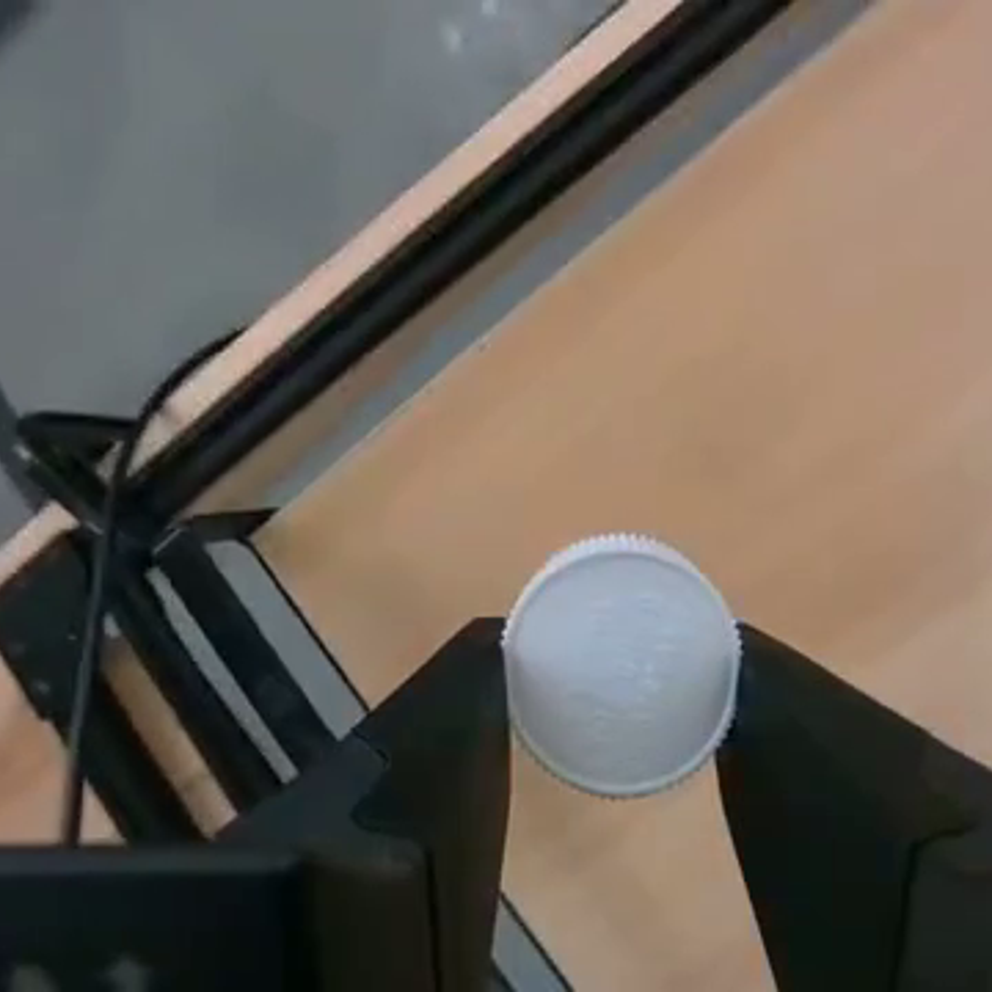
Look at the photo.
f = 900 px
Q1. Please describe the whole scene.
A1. Two black gripper jaws hold a round white cap with a ridged edge above a light wooden surface. Black and silver frame pieces run along the edge of the surface, with a thin black cable on the left. A grey area, probably the floor, is visible at the top left.

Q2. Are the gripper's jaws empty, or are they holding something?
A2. The jaws are closed on an object and holding it.

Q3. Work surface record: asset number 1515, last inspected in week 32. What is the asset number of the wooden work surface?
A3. Asset number 1515

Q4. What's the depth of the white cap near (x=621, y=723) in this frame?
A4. roughly 9.1 cm

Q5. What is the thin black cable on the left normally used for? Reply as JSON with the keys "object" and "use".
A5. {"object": "black cable", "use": "carrying power or data between devices"}

